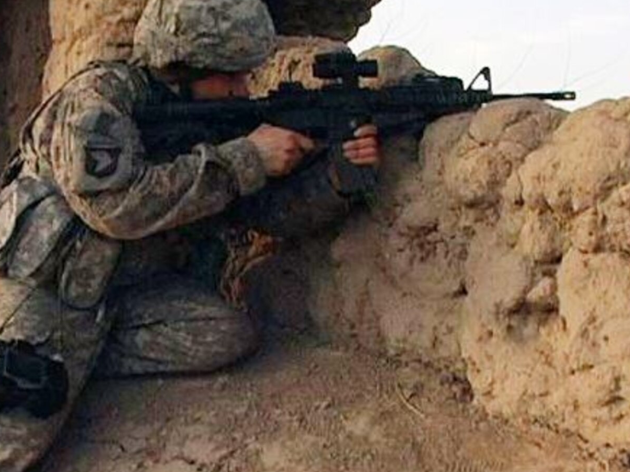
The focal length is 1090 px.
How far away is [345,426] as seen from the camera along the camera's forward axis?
3721 mm

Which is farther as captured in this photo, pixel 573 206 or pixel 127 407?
pixel 127 407

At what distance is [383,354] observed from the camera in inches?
163

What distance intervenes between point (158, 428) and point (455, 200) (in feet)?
4.36

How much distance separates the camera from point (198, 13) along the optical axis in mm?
3949

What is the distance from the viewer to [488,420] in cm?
367

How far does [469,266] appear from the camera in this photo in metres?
3.84

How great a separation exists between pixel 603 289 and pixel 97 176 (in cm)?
173

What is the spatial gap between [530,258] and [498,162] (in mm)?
363

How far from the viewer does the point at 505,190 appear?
3.69m

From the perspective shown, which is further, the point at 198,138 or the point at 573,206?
the point at 198,138

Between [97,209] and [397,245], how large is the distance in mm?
1101

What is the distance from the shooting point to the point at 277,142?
395 cm

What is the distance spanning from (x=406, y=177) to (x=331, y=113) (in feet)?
1.25

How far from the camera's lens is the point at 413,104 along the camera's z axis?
13.1ft

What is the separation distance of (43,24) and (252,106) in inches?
105

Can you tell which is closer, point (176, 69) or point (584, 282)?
point (584, 282)

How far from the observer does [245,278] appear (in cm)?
463

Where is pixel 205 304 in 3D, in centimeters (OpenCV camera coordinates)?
(-42, 27, 423)

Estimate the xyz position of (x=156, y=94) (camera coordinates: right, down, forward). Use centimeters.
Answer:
(-59, -53, 405)

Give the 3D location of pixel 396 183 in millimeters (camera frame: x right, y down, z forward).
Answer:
(307, -196, 4071)
